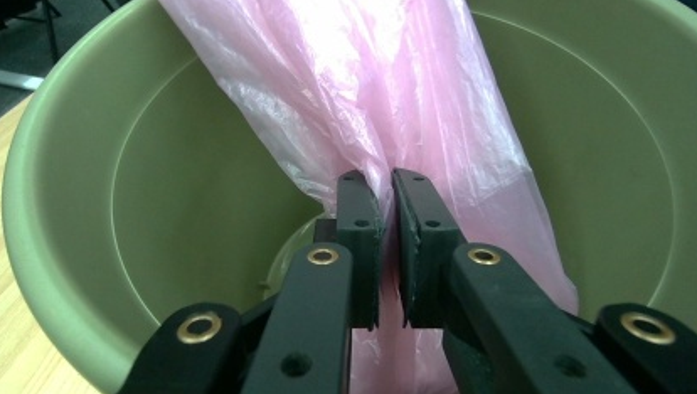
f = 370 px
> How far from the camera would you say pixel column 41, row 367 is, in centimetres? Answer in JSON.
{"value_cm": 25.5}
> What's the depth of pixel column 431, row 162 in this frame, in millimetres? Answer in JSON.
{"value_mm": 119}
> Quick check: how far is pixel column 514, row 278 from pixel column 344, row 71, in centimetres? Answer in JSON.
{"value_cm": 8.0}
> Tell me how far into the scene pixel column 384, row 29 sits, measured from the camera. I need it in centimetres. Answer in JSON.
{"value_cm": 12.1}
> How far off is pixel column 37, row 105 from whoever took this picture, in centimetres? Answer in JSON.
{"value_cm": 11.0}
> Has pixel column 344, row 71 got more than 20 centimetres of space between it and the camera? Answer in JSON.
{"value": false}
